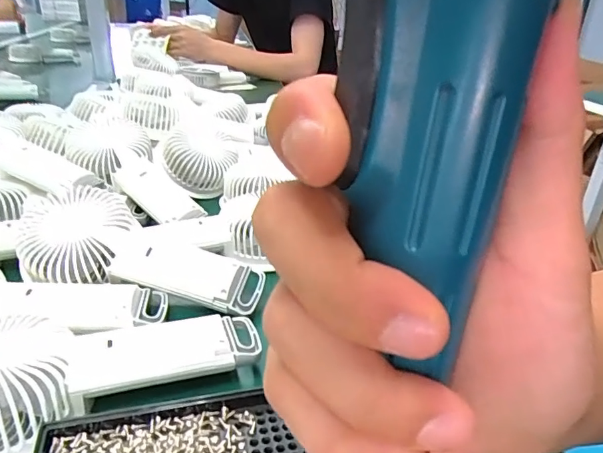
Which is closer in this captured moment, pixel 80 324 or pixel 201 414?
pixel 201 414

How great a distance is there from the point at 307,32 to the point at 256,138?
65.3 centimetres

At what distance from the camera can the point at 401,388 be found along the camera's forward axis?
10.2cm

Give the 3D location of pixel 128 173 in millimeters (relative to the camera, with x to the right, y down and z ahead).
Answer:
(-166, -51, 449)

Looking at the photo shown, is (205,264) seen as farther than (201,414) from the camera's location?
Yes

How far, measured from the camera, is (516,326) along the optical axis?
0.366 ft

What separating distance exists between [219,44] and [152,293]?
88.0 cm

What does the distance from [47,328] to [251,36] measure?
57.13 inches

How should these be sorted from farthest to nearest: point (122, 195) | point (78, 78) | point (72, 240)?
point (78, 78) → point (122, 195) → point (72, 240)

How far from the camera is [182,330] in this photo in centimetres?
28.4

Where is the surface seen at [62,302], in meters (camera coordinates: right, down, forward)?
(-0.154, 0.049, 0.304)

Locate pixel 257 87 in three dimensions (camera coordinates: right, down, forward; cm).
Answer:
(-10.2, -32.0, 108.5)

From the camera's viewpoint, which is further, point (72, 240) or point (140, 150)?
point (140, 150)

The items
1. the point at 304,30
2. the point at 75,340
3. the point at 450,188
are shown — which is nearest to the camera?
the point at 450,188

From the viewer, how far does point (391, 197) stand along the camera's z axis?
0.099m

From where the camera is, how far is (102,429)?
0.767 feet

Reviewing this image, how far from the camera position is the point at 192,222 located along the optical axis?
0.402 meters

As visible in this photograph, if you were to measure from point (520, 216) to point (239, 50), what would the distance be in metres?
1.092

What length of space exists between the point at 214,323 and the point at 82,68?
4.089 feet

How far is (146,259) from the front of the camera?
1.104 feet

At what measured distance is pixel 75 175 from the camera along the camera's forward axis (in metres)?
0.419

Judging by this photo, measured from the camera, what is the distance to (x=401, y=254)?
10.1 cm

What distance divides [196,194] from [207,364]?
275 millimetres
